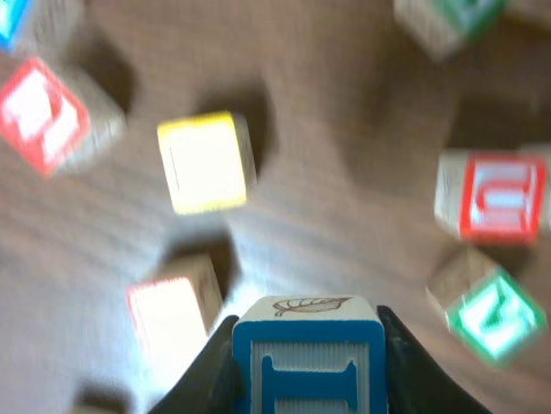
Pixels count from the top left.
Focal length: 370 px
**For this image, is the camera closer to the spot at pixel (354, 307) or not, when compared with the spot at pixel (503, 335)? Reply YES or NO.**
YES

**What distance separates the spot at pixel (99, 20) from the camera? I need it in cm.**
16.7 centimetres

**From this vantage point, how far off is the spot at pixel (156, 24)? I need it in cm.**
16.5 centimetres

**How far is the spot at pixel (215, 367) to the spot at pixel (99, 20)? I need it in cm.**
16.2 centimetres

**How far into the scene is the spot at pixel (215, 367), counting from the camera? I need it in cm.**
6.9 centimetres

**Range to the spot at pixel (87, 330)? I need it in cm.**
19.8 centimetres

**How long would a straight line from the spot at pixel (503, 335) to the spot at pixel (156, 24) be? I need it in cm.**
19.6 centimetres

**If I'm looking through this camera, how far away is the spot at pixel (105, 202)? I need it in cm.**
18.3 centimetres

